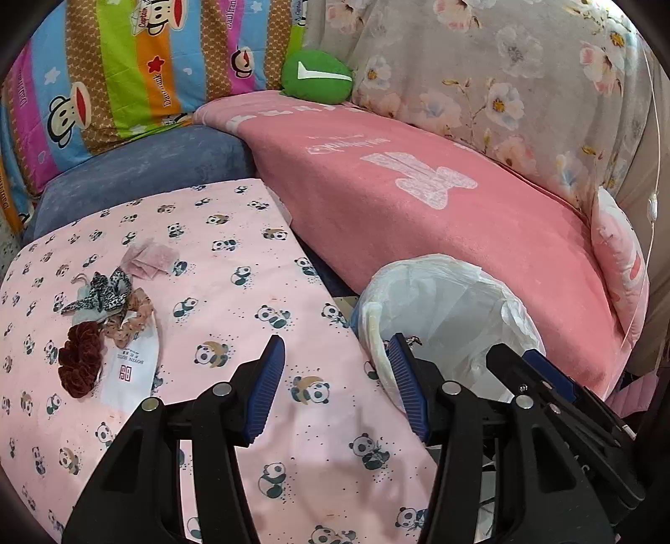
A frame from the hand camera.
What's the distance from my viewpoint to pixel (524,247)? [cm] No need to be exact. Number only. 40
What's the distance from my viewpoint to pixel (519,121)? [cm] No need to be exact. Number only. 62
What's the distance from my viewpoint to pixel (168,343)? [cm] No need to be exact. Number only. 22
